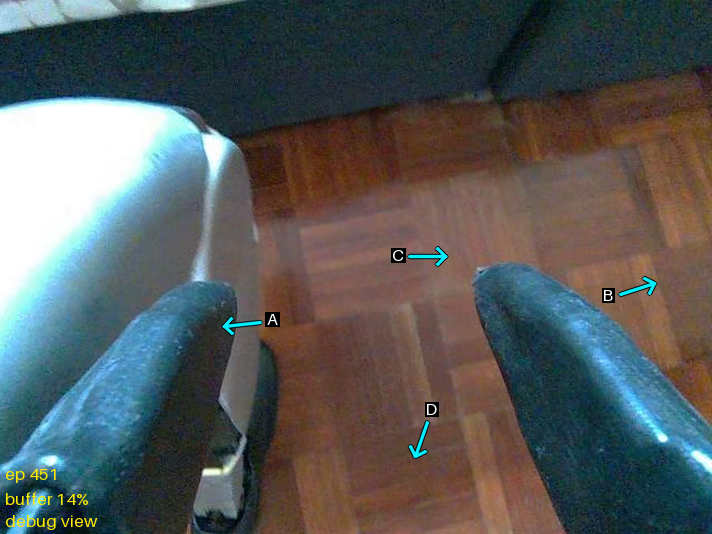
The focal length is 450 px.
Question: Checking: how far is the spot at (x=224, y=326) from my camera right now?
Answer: Looks like 9.0 centimeters.

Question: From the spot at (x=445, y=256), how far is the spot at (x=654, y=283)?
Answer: They're about 26.7 centimeters apart.

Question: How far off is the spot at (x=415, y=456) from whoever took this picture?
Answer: 49.5 centimeters from the camera.

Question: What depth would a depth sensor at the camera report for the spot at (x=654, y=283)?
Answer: Roughly 55.1 centimeters.

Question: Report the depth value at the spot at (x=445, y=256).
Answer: 54.0 centimeters or so.

